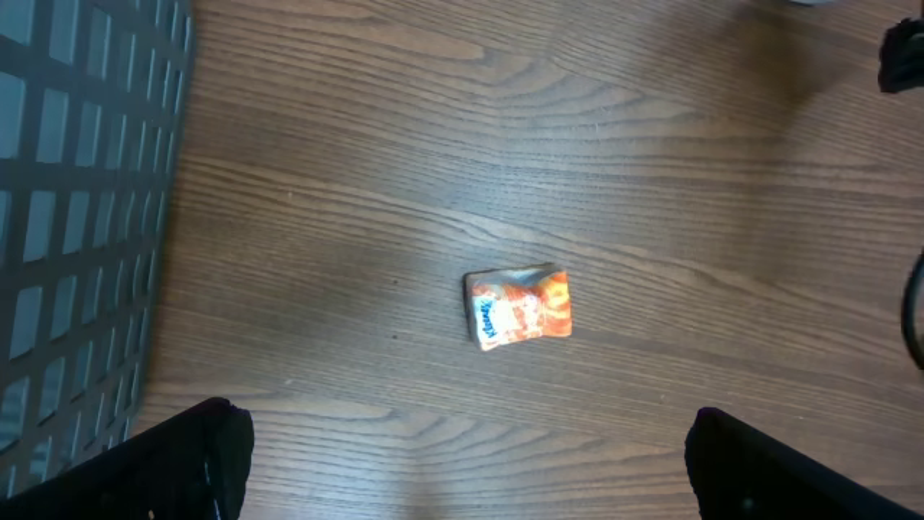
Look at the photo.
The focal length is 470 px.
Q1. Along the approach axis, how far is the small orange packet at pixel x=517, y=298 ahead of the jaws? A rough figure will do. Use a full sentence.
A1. The approach-axis offset between the TCP and the small orange packet at pixel x=517, y=298 is 0.22 metres.

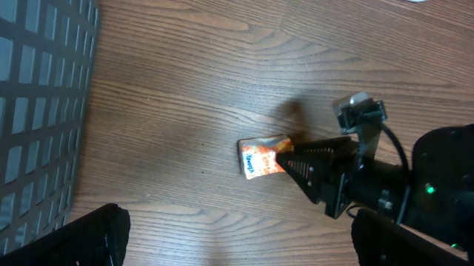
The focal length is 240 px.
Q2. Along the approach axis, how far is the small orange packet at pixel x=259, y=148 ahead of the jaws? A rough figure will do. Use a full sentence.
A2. The approach-axis offset between the TCP and the small orange packet at pixel x=259, y=148 is 0.23 metres.

